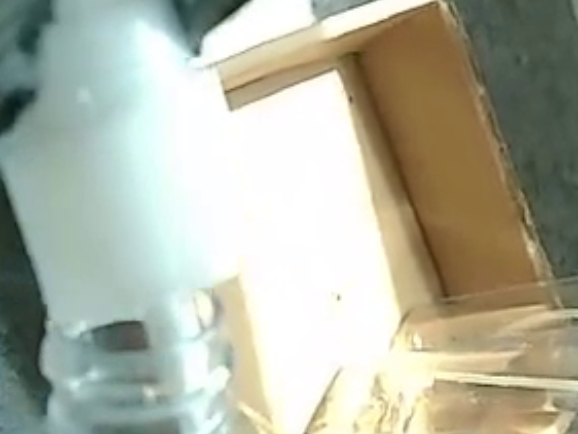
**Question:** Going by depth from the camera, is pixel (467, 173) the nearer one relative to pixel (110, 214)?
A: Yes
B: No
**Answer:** B

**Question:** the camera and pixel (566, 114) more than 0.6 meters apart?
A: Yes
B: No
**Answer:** B

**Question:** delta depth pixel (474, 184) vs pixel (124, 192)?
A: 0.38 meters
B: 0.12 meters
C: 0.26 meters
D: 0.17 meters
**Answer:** C

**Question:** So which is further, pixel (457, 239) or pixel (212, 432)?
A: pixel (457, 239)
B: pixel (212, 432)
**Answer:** A

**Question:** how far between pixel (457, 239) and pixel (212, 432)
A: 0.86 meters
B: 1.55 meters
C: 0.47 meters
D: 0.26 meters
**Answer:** D

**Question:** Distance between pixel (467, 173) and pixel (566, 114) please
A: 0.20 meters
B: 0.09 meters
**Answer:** B

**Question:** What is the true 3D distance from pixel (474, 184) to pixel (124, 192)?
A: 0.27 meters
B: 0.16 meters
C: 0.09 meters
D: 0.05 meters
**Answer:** A

